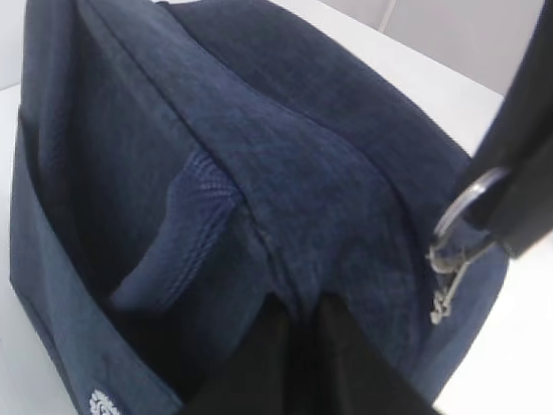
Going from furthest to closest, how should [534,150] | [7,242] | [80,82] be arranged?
[7,242]
[80,82]
[534,150]

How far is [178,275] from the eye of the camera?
0.467ft

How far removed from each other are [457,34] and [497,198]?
85.1cm

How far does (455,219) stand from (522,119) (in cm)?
3.1

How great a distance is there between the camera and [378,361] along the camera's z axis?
87mm

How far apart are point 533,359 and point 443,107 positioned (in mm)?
333

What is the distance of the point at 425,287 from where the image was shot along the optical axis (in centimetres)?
14.3

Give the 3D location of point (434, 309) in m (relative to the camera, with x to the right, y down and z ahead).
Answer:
(0.047, 0.031, 0.147)

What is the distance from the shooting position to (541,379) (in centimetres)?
34.7

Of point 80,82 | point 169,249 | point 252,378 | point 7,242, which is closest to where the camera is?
point 252,378

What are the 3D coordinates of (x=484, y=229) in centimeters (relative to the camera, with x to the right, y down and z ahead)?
(5.5, 0.6, 12.9)

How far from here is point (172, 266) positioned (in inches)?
5.57

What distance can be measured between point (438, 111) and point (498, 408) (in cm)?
36.5

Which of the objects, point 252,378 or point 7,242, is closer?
point 252,378

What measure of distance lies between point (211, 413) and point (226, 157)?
7.0cm

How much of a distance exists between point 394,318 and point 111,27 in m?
0.124

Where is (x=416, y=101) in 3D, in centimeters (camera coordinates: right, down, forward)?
(16.9, -12.8, 59.0)

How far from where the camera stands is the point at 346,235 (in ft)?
0.422

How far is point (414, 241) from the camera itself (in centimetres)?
14.1

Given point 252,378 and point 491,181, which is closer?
point 252,378

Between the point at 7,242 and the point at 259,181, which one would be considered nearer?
the point at 259,181

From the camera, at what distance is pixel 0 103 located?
0.421 m

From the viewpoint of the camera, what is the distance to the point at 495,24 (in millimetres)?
810
